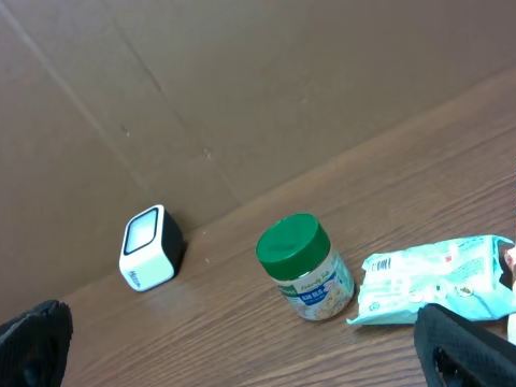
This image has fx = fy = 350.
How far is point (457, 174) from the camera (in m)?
0.40
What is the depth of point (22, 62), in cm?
57.3
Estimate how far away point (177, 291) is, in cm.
52.8
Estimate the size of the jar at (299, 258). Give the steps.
True size ≈ 10.1 cm
Edges: (276, 223), (336, 313)
Size in pixels = sqrt((336 - 276)^2 + (313 - 223)^2) = 108 px
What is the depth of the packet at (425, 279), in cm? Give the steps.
True size ≈ 10.4 cm
Edges: (363, 282), (500, 277)
Size in pixels = sqrt((500 - 363)^2 + (282 - 277)^2) = 137 px
Distance from the camera = focal length * true size / size in pixels = 350 * 10.4 / 137 = 26.6 cm
